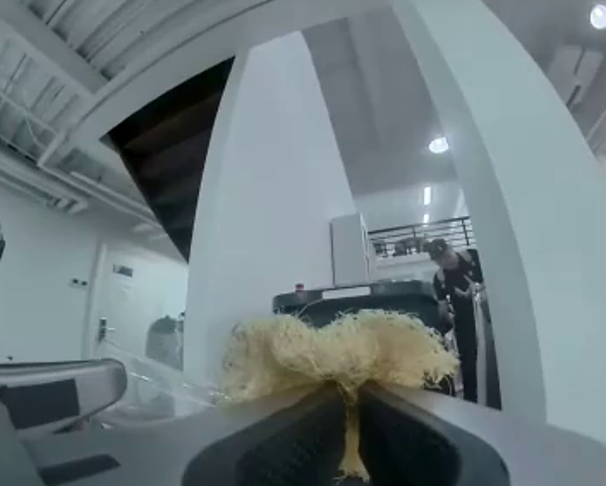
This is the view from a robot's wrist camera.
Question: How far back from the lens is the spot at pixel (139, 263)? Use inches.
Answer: 129.0 inches.

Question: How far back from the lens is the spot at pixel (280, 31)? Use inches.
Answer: 45.7 inches.

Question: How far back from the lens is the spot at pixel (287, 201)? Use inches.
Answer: 58.0 inches.

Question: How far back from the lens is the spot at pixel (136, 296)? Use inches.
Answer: 123.9 inches.

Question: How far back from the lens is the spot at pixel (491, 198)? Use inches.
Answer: 14.4 inches.

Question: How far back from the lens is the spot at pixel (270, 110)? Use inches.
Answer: 56.2 inches.

